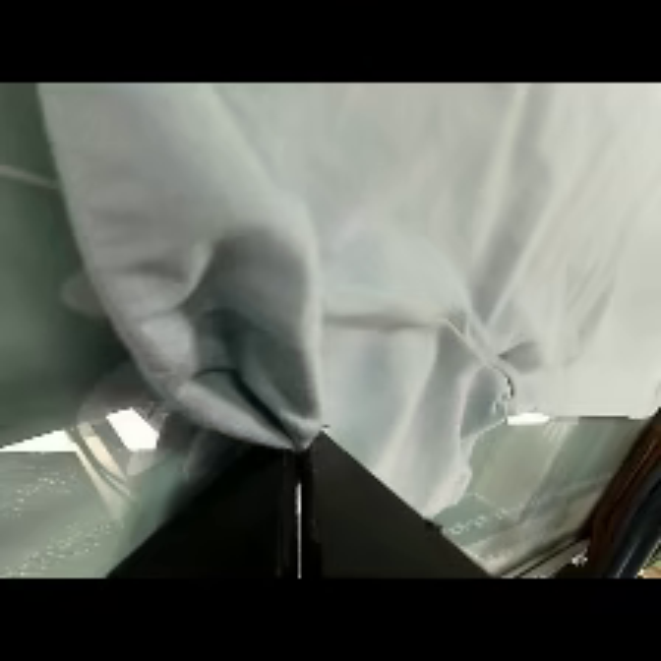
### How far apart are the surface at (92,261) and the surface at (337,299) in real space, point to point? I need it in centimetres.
8

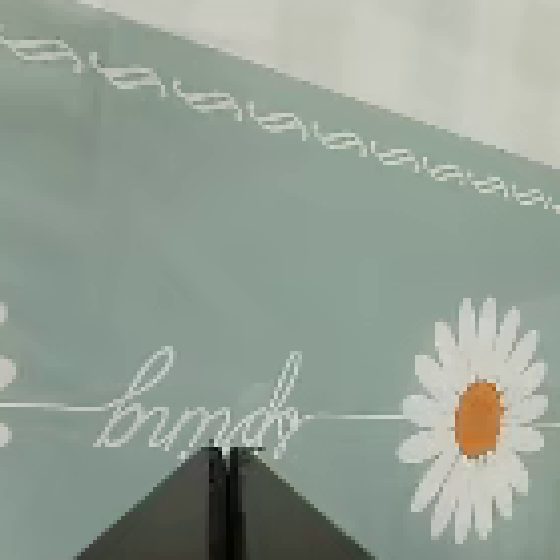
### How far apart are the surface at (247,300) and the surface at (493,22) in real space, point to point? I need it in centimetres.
20

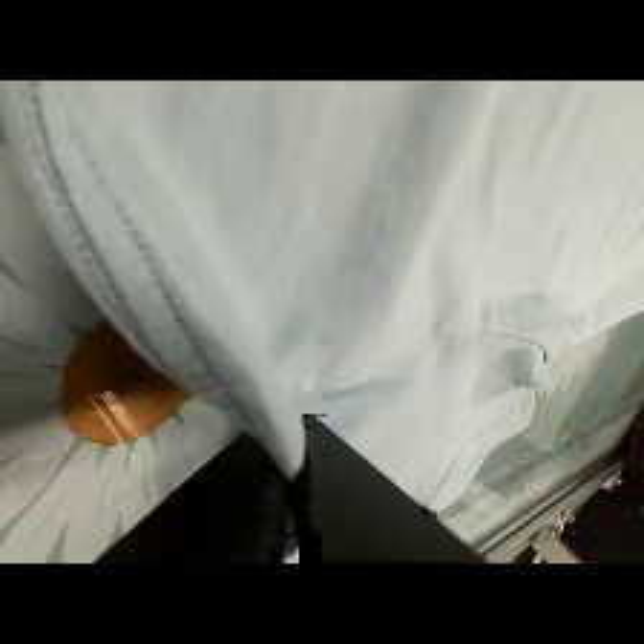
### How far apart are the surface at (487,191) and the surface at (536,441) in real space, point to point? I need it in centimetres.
25

